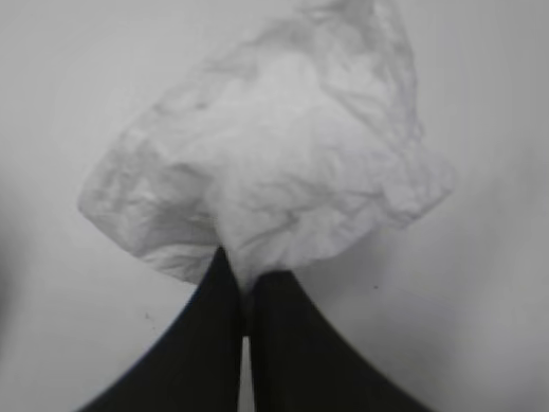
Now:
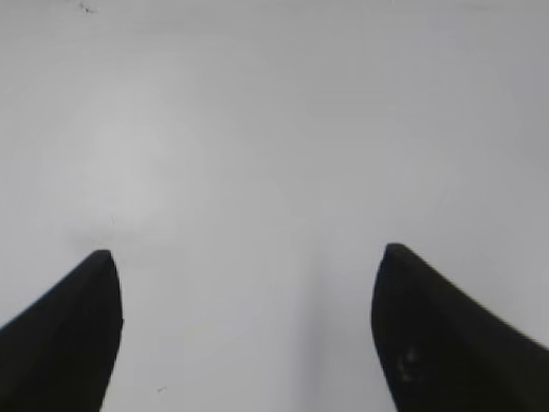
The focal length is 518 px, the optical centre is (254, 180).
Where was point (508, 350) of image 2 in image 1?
on the gripper
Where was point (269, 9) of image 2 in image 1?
out of view
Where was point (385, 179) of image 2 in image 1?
out of view
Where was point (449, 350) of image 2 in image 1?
on the gripper
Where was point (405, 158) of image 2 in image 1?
out of view
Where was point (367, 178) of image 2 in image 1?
out of view
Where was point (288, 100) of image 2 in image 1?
out of view
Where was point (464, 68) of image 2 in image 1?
out of view
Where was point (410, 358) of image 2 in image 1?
on the gripper
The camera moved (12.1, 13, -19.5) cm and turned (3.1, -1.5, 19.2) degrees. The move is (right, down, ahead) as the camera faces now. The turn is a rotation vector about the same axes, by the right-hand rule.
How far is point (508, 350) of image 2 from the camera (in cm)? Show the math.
Same point in image 1: it moves with the camera, so can't triangulate
Depth: about 7.8 cm
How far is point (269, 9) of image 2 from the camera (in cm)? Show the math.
Same point in image 1: out of view, so can't triangulate
Depth: about 33.4 cm
